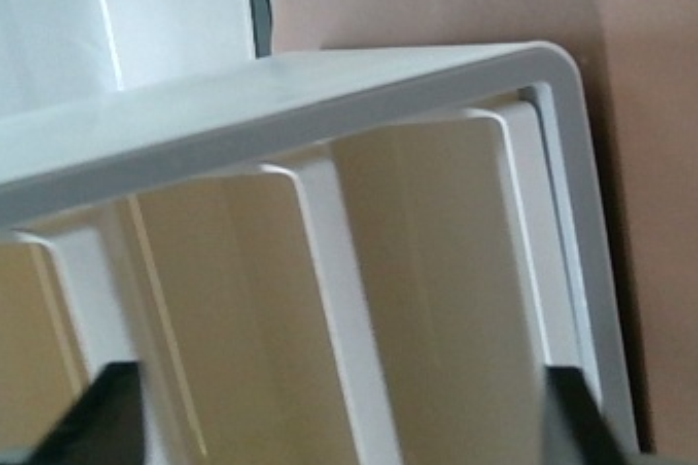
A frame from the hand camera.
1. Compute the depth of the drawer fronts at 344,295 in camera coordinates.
235 millimeters
